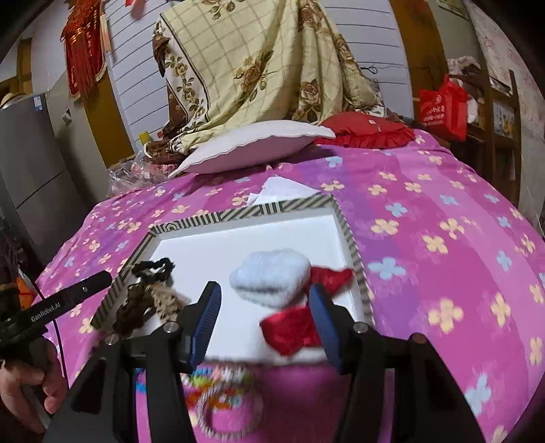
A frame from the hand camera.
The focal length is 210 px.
Figure out whether the spot at x=192, y=241 or the spot at x=266, y=339 is nearer the camera. The spot at x=266, y=339.
Can you estimate how far the spot at x=437, y=219 is from the spot at x=330, y=353 (inches)? 12.0 inches.
Distance of the spot at x=193, y=365 from the lens (inches)? 2.5 inches.
